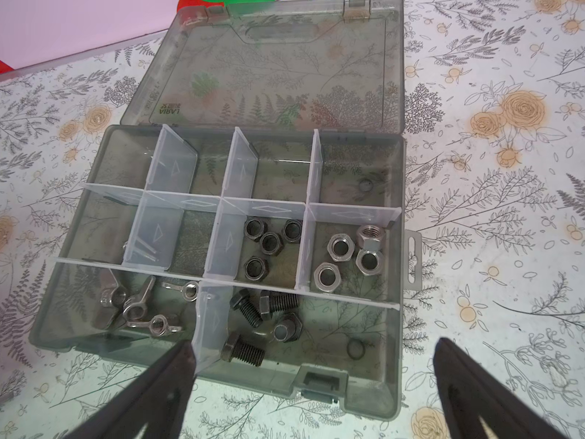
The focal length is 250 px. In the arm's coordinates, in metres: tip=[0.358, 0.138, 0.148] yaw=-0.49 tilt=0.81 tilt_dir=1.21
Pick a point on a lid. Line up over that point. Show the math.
Lid: at (300, 64)
Spot straight below the gripper: (335, 330)
Offset right in the picture ≈ -0.037 m
Offset up in the picture ≈ 0.283 m
Picture right, in the arm's axes = (cos(yaw), sin(yaw)) = (cos(-0.49), sin(-0.49)) = (0.882, -0.471)
Picture up, in the arm's axes = (-sin(yaw), cos(yaw)) = (0.471, 0.882)
Move = offset right × picture right + offset up × picture up = -0.037 × (0.882, -0.471) + 0.283 × (0.471, 0.882) = (0.101, 0.267) m
New position = tip + move = (0.358, 0.138) + (0.101, 0.267) = (0.459, 0.405) m
Distance to move = √(0.101² + 0.267²) = 0.285 m
Lined up already (within 0.02 m)? 0.285 ≥ 0.02, so no
